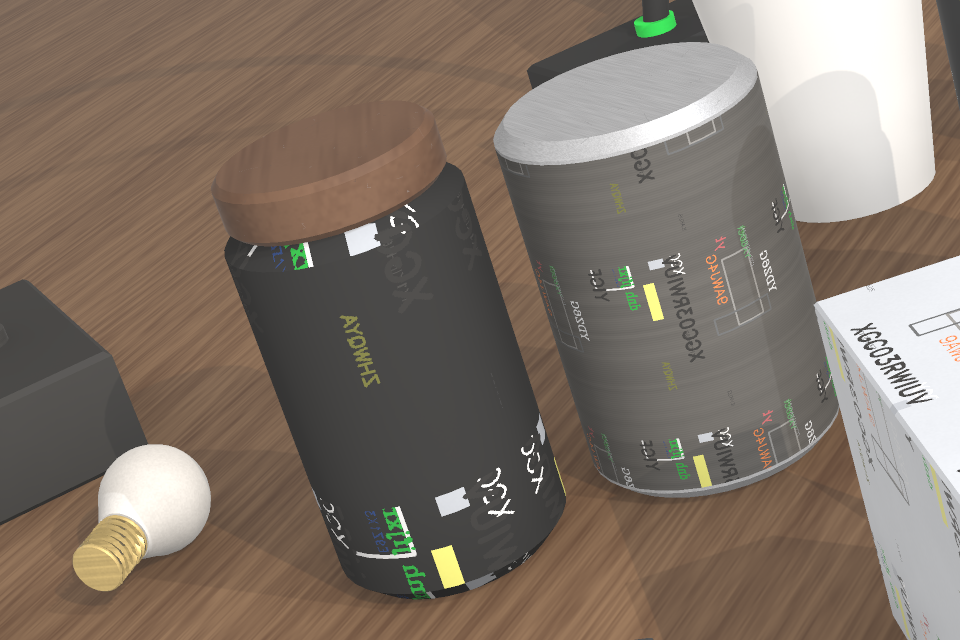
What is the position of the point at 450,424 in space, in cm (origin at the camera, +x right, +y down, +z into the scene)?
(-0.8, 2.7, 54.0)

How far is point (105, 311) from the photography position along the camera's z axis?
854mm

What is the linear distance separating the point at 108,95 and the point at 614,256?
0.696 meters

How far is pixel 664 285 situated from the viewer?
1.780 feet

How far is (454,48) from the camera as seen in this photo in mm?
1057

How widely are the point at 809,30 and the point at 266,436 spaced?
226 millimetres

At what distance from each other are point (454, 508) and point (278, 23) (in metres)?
0.715

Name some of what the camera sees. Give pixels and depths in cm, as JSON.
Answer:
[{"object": "bulb", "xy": [143, 513], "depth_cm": 61.5}]

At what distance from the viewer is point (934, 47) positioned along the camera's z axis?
0.846m

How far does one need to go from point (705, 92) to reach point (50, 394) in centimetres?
26.7

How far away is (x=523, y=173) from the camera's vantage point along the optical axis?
0.546 m

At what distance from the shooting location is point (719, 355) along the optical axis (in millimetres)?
551

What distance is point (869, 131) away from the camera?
697mm

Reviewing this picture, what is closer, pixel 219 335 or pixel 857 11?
pixel 857 11

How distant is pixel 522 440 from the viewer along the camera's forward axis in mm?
558

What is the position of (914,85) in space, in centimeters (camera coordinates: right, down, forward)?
(14.8, -8.0, 70.1)

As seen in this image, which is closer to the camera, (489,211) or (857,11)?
(857,11)
